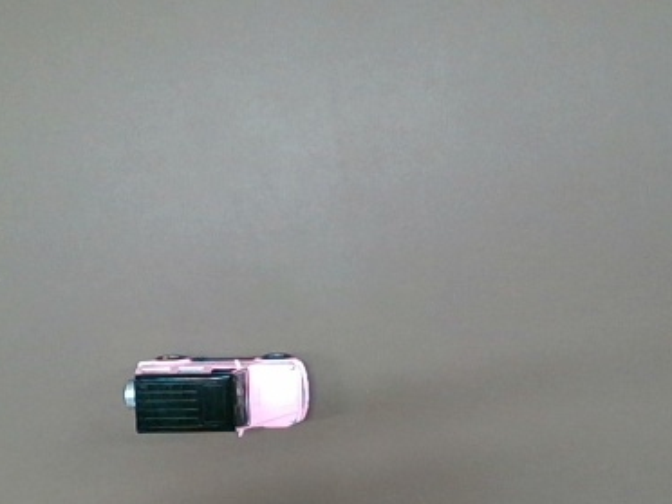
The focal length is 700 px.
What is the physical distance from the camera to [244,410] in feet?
1.609

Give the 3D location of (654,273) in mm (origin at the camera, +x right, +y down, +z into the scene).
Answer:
(242, 17, 538)

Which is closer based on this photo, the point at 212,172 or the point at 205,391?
the point at 205,391

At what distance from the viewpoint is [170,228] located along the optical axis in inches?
20.85

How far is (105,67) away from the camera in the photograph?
0.529 m

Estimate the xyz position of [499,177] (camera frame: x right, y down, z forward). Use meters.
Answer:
(0.122, -0.054, 0.535)

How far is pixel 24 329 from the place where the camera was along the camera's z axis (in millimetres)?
526

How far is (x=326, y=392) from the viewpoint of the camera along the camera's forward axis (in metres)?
0.532

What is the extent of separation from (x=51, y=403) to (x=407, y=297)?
0.941 feet

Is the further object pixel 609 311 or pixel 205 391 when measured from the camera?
pixel 609 311

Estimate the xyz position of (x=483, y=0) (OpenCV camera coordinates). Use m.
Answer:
(0.107, -0.182, 0.536)

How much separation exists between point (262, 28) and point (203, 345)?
0.241m

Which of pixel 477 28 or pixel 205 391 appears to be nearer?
pixel 205 391

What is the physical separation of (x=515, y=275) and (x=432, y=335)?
3.03 inches

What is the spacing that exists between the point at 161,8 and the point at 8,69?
0.123 metres

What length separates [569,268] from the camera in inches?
21.11

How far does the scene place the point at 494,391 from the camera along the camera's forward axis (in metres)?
0.535

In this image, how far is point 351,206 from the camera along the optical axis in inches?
20.98

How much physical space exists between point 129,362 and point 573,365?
34.1cm

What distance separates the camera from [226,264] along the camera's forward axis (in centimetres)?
53.1

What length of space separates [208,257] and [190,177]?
0.061 m
